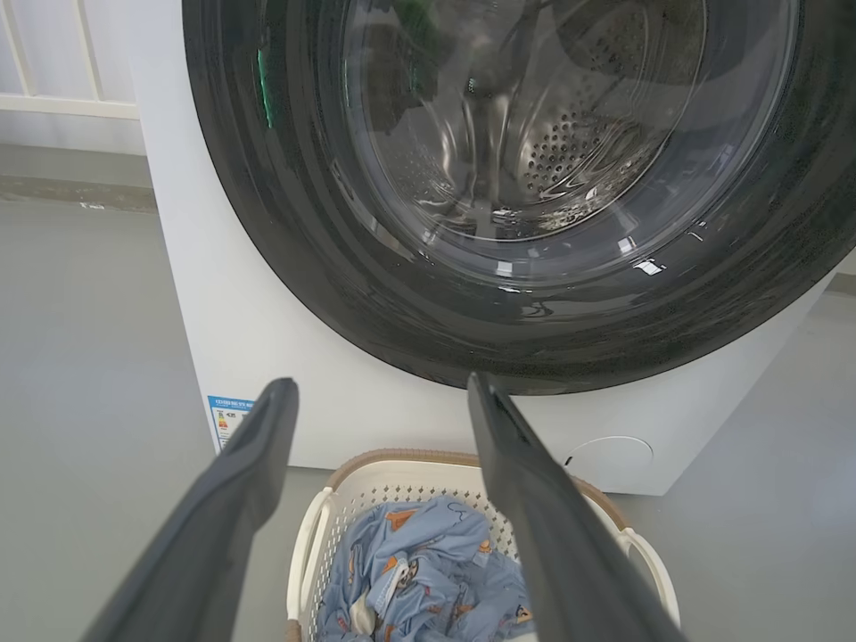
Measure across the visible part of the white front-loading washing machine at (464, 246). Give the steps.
Physical size ≈ 50.3 cm
Edge pixels: (167, 246), (852, 246)
Size in pixels = 852 - 167 = 685 px
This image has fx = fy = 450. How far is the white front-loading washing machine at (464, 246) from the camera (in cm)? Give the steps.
Depth = focal length × physical size / size in pixels = 450 × 50.3 / 685 = 33.0 cm
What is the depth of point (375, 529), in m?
0.417
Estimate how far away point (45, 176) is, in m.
1.043
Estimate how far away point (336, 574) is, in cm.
38.1
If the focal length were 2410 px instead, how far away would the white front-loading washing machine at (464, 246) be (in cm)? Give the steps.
Depth = focal length × physical size / size in pixels = 2410 × 50.3 / 685 = 177.0 cm
